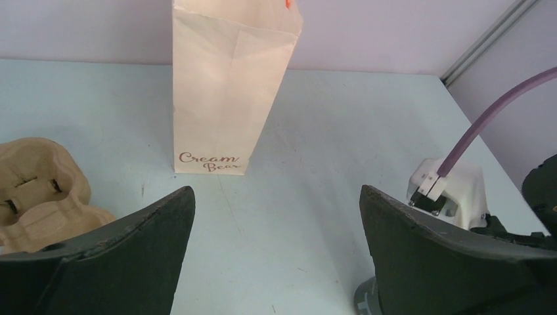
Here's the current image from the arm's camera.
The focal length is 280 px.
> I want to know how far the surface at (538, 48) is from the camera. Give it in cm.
64.9 cm
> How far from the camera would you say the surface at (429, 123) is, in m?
0.688 m
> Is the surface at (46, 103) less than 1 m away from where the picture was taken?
Yes
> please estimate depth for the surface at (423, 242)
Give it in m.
0.084 m
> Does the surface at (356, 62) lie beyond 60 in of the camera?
No
